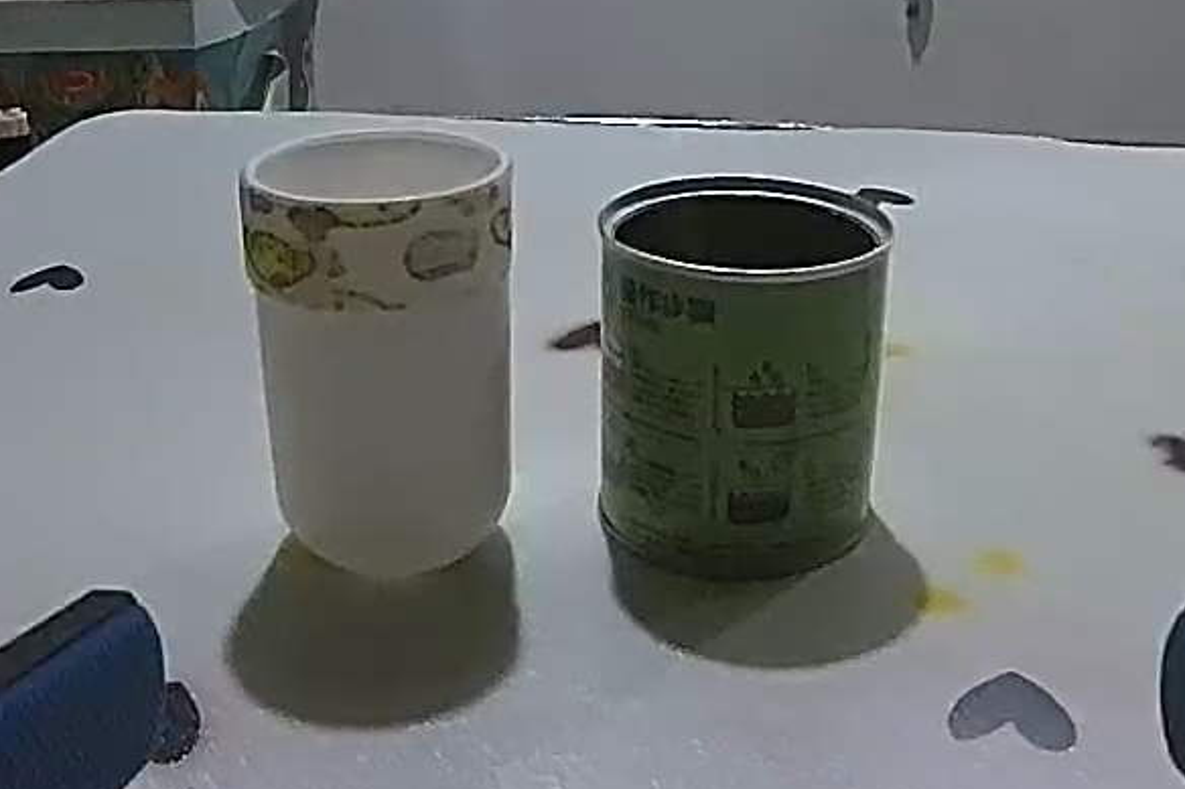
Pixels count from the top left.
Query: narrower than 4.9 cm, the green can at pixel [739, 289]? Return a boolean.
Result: false
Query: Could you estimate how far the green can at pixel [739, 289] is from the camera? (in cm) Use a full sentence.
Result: The distance from the camera to the green can at pixel [739, 289] is 35.1 cm.
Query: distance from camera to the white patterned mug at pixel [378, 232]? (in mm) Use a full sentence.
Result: The depth of the white patterned mug at pixel [378, 232] is 329 mm.
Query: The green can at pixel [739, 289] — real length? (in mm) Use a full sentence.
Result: From one end to the other, the green can at pixel [739, 289] is roughly 107 mm.
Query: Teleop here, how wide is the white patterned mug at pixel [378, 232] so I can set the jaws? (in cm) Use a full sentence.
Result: The white patterned mug at pixel [378, 232] measures 6.0 cm across.
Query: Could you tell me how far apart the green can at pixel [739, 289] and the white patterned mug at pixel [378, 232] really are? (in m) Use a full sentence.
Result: As the crow flies, the green can at pixel [739, 289] to the white patterned mug at pixel [378, 232] is 0.084 m.
